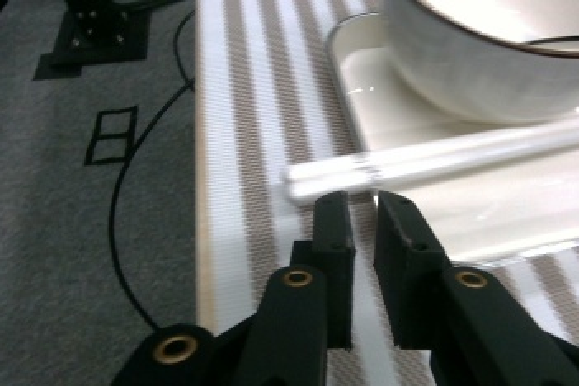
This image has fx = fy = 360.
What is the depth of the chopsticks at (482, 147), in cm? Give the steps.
Actual size ≈ 1.5 cm
Opposite edges: (479, 132), (486, 166)
Size in the image = √((486 − 479)² + (166 − 132)²) = 35 px
Depth = focal length × actual size / size in the image = 360 × 1.5 / 35 = 15.4 cm
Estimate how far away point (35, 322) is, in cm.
76.4
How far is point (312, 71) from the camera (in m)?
0.201
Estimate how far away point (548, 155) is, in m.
0.176
